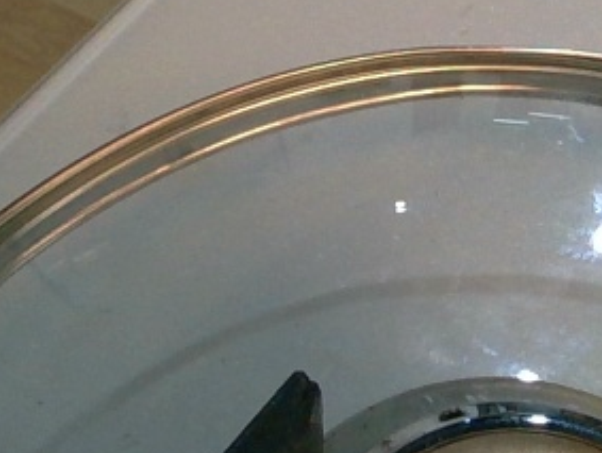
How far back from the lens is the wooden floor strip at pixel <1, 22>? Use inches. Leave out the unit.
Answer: 57.6
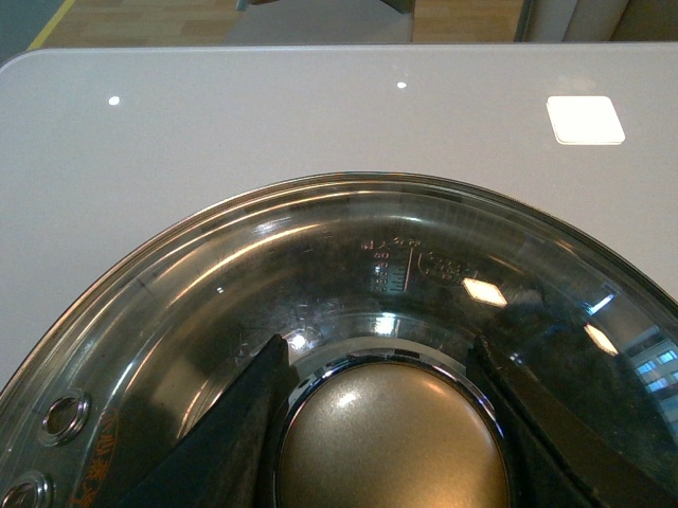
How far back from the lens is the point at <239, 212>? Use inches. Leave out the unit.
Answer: 7.3
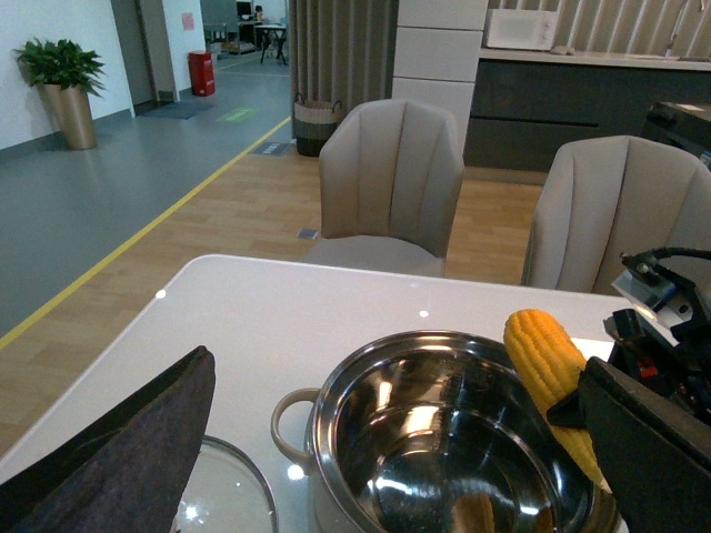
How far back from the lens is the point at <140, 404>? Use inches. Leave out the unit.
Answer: 3.0
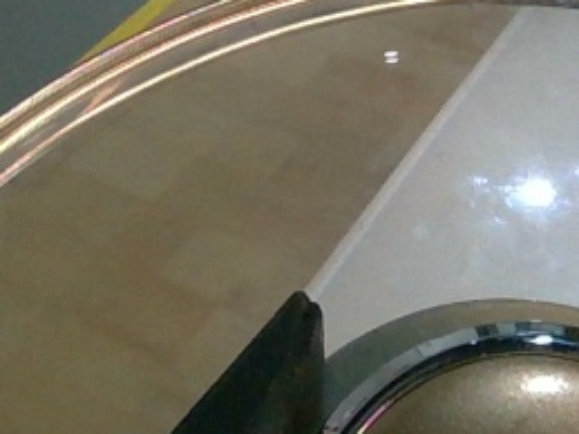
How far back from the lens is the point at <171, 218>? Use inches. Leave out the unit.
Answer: 6.9
